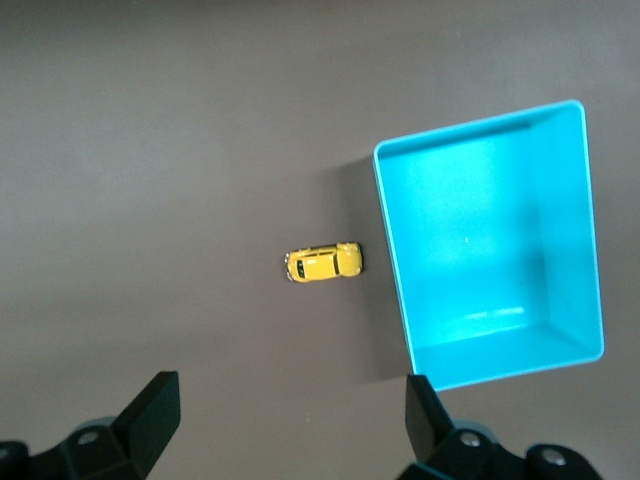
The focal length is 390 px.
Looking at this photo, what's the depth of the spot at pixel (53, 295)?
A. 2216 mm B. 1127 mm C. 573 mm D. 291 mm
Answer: C. 573 mm
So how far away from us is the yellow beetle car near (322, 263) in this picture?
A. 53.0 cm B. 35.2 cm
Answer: A. 53.0 cm
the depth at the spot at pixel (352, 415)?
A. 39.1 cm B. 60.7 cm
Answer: B. 60.7 cm
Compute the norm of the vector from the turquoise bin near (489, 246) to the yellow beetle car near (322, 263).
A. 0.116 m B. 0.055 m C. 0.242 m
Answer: C. 0.242 m
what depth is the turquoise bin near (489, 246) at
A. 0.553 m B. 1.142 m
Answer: A. 0.553 m
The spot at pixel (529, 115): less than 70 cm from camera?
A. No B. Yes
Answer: B. Yes
